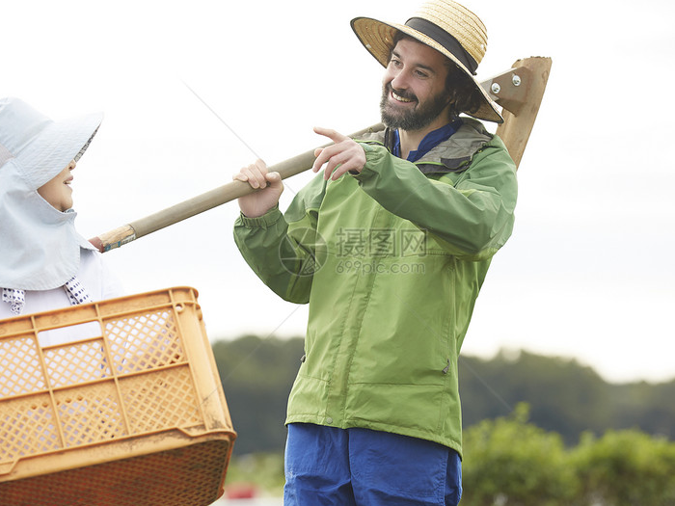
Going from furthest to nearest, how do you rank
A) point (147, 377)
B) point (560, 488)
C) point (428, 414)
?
point (560, 488), point (428, 414), point (147, 377)

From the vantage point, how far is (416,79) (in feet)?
19.1

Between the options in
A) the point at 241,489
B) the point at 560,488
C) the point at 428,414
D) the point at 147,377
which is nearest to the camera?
the point at 147,377

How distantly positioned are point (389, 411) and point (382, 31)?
5.74 ft

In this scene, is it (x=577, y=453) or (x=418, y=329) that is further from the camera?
(x=577, y=453)

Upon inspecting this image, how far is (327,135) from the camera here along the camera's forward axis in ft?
16.8

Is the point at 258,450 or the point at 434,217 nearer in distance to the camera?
the point at 434,217

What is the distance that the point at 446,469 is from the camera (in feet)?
17.4

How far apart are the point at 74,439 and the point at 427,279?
4.82ft

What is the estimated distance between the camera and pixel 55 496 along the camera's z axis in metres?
4.34

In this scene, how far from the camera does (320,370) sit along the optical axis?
17.8ft

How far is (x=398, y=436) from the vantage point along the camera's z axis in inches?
203

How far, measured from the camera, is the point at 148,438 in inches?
165

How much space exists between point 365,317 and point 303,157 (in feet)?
2.67

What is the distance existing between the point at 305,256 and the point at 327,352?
2.00ft

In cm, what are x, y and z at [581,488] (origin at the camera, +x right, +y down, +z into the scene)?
(182, 175, 1300)

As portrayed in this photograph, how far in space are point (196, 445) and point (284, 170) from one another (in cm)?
179

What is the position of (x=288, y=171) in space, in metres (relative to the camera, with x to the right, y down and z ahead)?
(-0.16, -0.28, 5.91)

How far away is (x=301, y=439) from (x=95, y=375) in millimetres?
1273

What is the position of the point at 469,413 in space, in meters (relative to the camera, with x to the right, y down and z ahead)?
(1.46, 1.79, 19.41)

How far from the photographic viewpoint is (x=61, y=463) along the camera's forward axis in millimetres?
4116

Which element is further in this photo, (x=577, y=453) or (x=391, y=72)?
(x=577, y=453)

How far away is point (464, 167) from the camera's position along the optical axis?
5.66m
